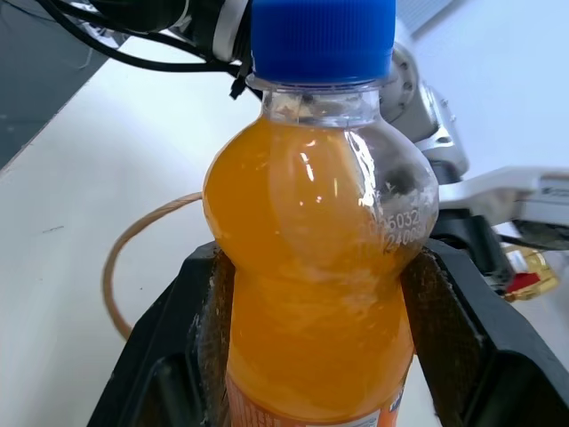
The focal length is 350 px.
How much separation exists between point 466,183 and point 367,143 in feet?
0.484

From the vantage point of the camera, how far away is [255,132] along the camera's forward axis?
77 mm

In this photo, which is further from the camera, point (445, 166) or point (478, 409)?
point (445, 166)

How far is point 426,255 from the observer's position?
81mm

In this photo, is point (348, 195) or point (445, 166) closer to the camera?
point (348, 195)

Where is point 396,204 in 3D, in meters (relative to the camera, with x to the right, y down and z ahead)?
(0.025, -0.002, 0.075)

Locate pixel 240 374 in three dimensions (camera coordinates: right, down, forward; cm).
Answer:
(-1.1, 4.6, 9.8)

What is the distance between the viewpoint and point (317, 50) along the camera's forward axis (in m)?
0.062

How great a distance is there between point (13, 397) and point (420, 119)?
0.926 feet

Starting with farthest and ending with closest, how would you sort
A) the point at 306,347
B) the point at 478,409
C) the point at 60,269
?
the point at 60,269
the point at 306,347
the point at 478,409

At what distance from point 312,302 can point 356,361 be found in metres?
0.022

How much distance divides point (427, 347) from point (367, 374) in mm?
20

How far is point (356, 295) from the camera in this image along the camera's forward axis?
0.080m

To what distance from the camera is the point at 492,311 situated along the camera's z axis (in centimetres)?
6.2

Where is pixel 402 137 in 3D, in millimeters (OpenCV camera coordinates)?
(29, -18, 83)

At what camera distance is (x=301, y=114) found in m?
0.070

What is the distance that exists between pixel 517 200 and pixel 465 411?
152mm

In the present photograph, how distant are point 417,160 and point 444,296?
0.031m

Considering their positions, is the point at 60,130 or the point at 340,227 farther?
the point at 60,130

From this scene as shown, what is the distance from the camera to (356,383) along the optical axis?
91 millimetres

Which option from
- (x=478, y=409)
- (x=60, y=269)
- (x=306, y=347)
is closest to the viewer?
(x=478, y=409)

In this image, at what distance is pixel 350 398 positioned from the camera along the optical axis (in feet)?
0.306

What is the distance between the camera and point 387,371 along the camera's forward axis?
0.091 meters
